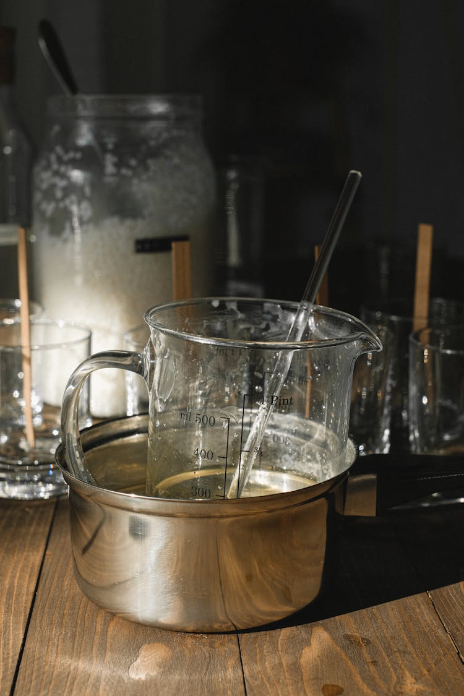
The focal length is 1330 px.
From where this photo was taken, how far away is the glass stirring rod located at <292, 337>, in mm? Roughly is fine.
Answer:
627 mm
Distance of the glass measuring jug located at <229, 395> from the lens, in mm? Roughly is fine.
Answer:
609 mm
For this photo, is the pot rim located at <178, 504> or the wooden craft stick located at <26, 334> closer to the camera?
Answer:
the pot rim
